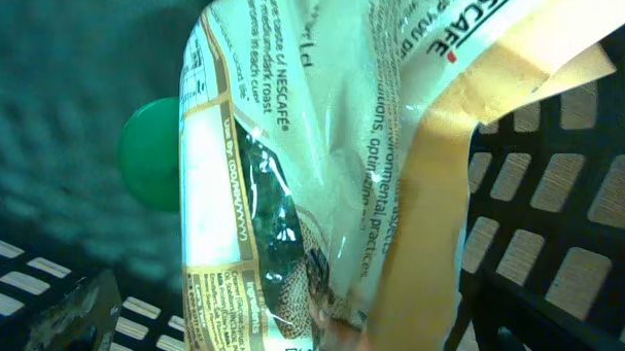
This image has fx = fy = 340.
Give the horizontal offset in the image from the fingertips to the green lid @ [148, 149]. Left: 3.2 in
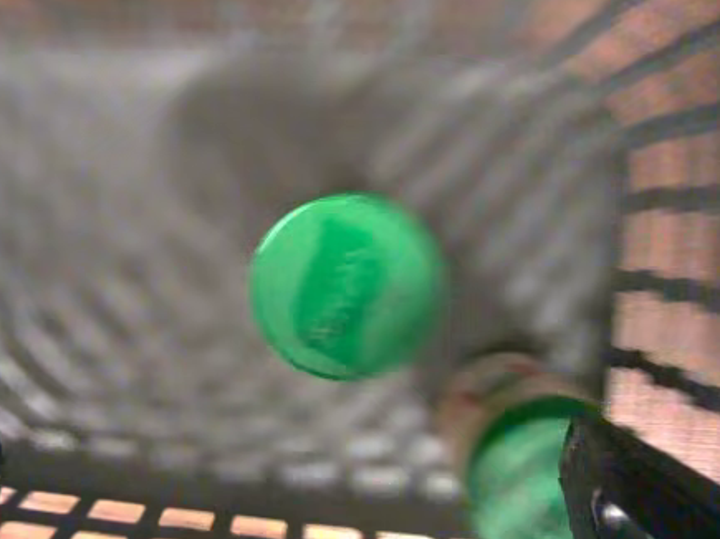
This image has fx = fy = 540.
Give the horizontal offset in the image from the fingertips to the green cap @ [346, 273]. Right: 0.8 in
